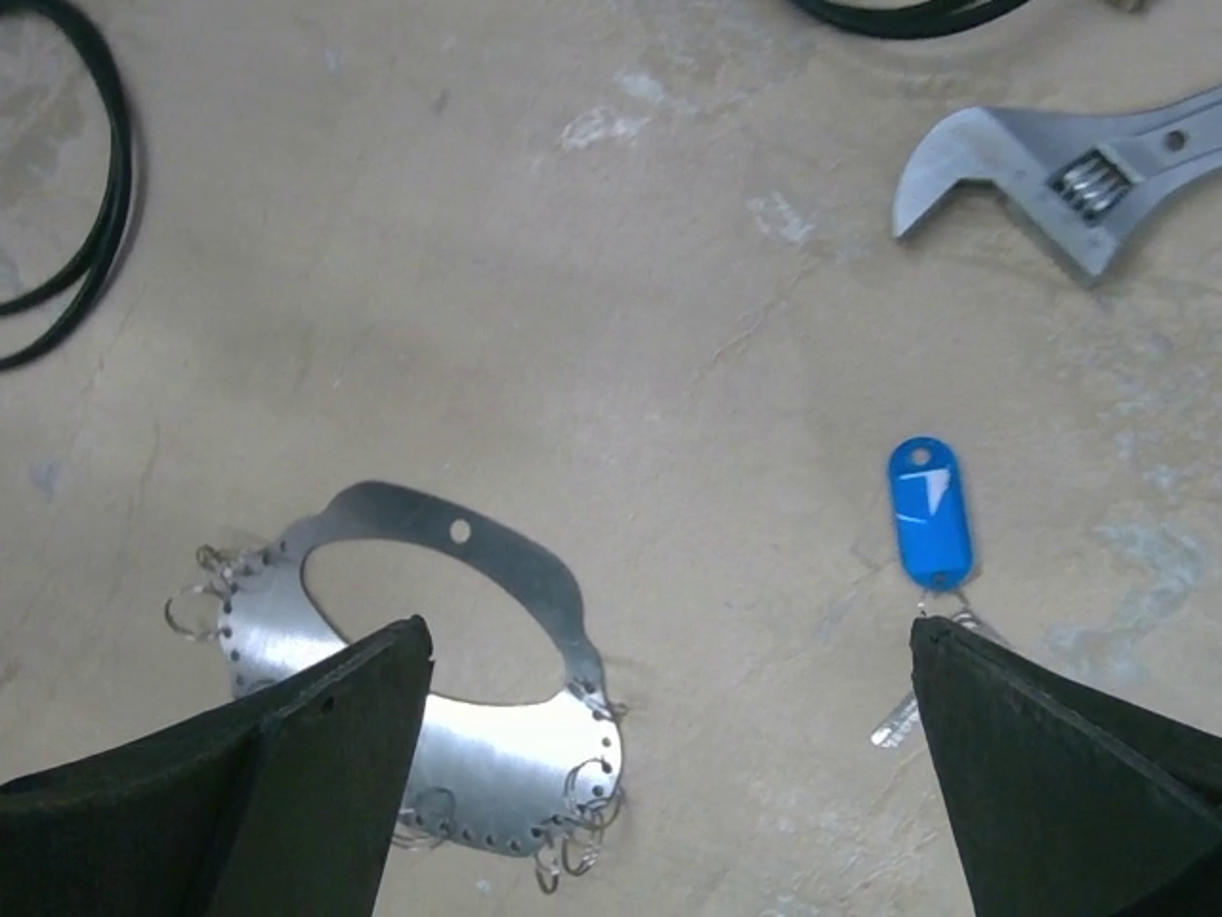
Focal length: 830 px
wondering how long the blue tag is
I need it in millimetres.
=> 49 mm.
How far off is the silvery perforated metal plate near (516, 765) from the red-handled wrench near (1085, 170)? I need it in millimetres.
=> 273 mm.
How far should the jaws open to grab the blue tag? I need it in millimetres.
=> 21 mm.
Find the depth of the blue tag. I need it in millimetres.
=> 265 mm.
